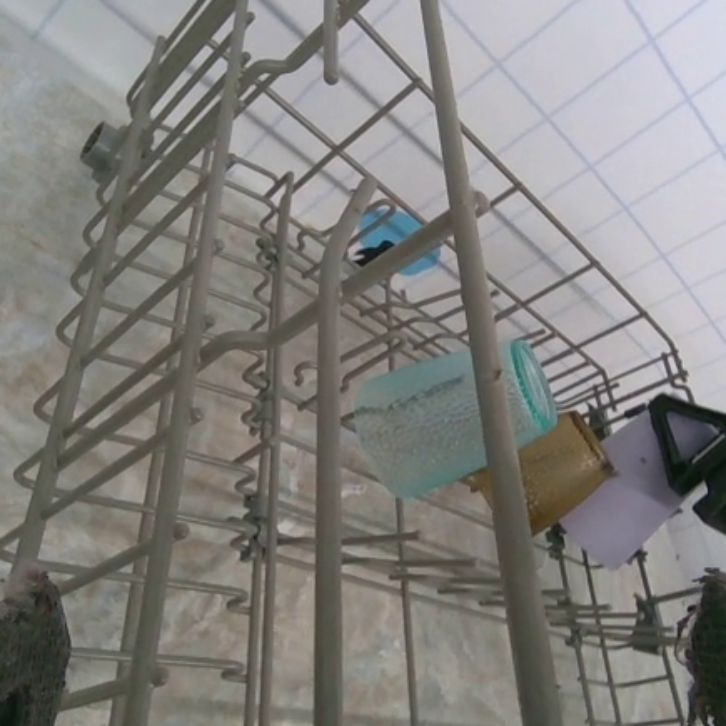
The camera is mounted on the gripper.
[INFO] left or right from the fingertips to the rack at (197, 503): left
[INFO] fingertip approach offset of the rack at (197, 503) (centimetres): 20.6
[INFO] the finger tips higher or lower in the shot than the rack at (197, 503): lower
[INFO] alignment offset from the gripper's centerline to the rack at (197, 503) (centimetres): 9.3 left; 13.7 down
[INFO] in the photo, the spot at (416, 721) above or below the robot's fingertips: below
